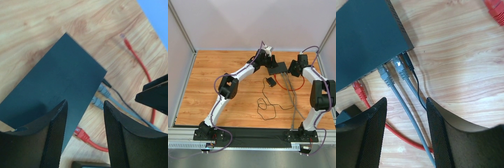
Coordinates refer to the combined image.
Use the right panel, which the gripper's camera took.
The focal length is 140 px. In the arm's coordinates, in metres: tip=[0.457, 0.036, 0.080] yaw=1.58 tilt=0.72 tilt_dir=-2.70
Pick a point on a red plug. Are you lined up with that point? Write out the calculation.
Red plug: pixel (359, 89)
Going straight down, the gripper lands at: (420, 88)
Gap right in the picture ≈ -0.101 m
Gap up in the picture ≈ -0.007 m
Picture right, in the arm's axes = (cos(yaw), sin(yaw)) = (cos(1.58), sin(1.58)) = (-0.009, 1.000)
Picture up, in the arm's axes = (-sin(yaw), cos(yaw)) = (-1.000, -0.009)
Move = gap right × picture right + gap up × picture up = -0.101 × (-0.009, 1.000) + (-0.007) × (-1.000, -0.009) = (0.008, -0.101) m
Goal = tip + move = (0.457, 0.036) + (0.008, -0.101) = (0.465, -0.065) m
Length of the move = √(0.008² + (-0.101)²) = 0.101 m
Lined up (within 0.02 m)? 0.101 ≥ 0.02, so no
